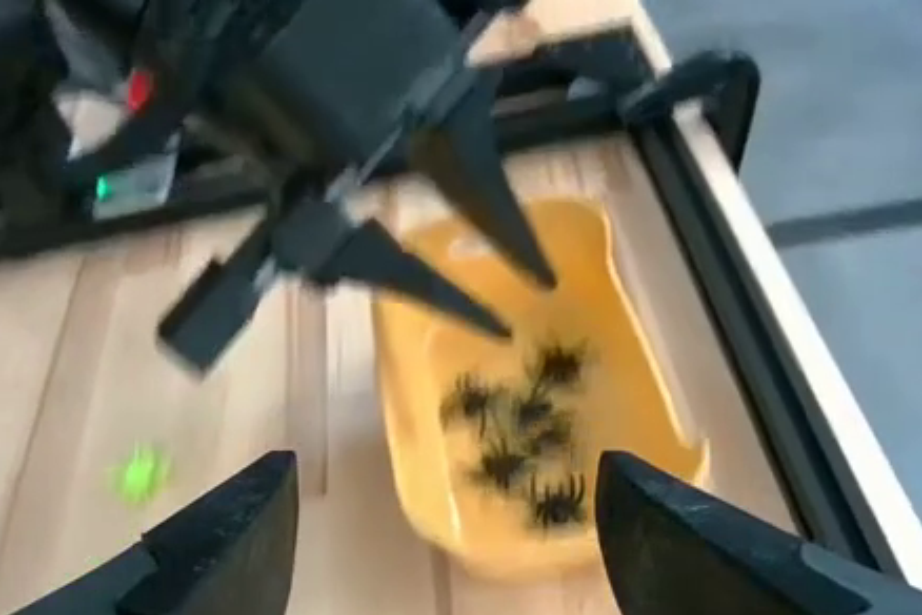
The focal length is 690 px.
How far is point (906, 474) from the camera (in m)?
1.061
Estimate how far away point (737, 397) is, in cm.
29.3
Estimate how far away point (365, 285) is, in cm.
22.5
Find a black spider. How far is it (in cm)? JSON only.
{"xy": [558, 361], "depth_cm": 31.5}
